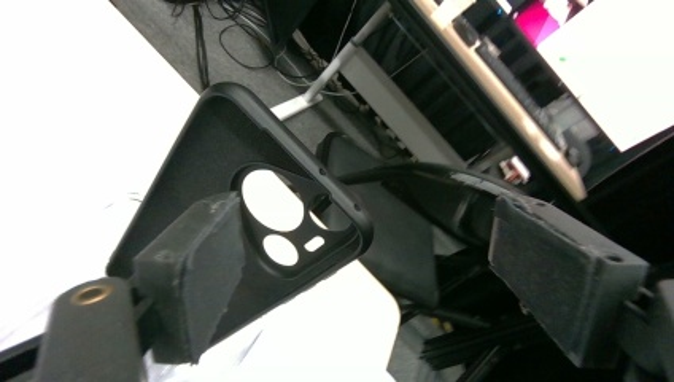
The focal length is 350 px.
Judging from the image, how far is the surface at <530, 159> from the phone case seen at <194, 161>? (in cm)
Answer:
93.4 cm
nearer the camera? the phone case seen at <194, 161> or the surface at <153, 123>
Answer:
The phone case seen at <194, 161>
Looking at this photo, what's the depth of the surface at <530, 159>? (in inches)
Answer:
34.7 in
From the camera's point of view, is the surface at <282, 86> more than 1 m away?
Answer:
Yes
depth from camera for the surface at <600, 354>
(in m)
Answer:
0.068 m
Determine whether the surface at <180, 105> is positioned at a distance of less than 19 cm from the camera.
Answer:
No
